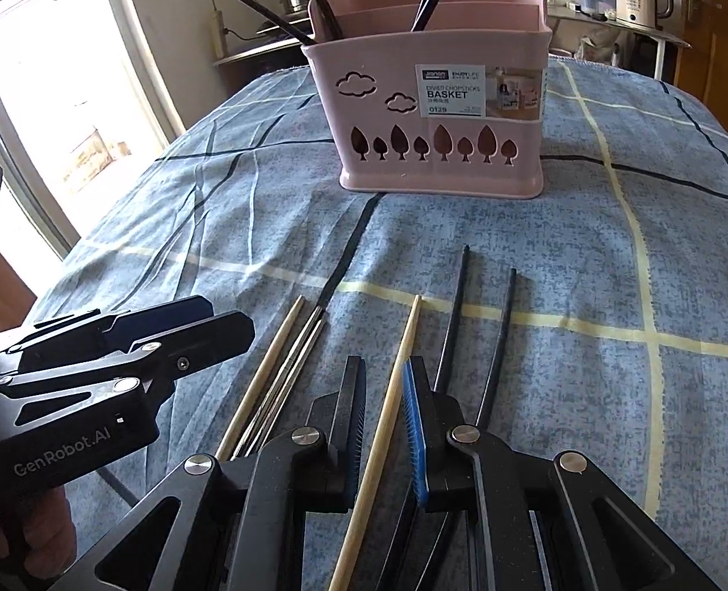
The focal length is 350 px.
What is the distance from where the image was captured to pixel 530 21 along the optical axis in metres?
0.144

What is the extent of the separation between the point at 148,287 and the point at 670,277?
342mm

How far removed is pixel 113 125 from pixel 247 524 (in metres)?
3.922

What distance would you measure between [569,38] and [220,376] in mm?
1656

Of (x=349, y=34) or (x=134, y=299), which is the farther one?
(x=134, y=299)

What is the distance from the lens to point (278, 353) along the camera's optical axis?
169 mm

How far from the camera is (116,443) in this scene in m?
0.069

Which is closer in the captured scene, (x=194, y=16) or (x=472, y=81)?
(x=472, y=81)

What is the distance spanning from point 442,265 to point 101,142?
4.404 m

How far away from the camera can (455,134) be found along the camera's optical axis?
19.1 centimetres

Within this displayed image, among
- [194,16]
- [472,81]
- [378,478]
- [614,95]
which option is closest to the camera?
[378,478]

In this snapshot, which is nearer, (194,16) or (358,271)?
(358,271)

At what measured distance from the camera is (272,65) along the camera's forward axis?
4.171 ft

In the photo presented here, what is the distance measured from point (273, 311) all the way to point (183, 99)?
144.1 centimetres

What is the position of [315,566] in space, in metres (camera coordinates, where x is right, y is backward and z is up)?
(-0.020, -0.104, -0.105)

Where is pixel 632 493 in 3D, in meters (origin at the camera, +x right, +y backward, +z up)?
(0.102, -0.088, -0.079)

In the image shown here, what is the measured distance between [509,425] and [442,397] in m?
0.047

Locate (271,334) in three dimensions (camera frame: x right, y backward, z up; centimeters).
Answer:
(-4.8, -17.7, -2.0)

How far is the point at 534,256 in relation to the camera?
17.1 cm

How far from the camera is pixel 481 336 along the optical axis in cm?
15.0

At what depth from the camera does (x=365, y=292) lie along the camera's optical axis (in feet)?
0.591

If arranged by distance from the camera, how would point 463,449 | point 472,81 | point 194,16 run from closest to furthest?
1. point 463,449
2. point 472,81
3. point 194,16

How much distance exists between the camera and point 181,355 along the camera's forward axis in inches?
4.54
